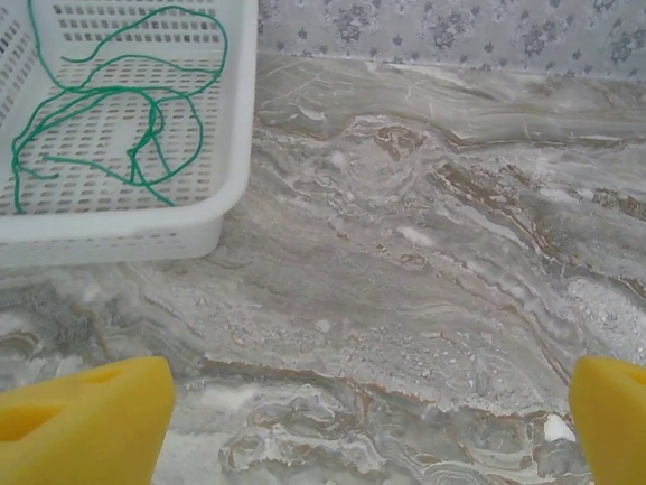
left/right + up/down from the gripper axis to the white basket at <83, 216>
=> 16.0 centimeters left; 3.3 centimeters down
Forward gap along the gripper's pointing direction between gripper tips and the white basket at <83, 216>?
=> around 15.0 centimeters
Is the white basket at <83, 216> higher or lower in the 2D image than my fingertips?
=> higher
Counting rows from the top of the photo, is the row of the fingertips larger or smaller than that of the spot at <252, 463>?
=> smaller
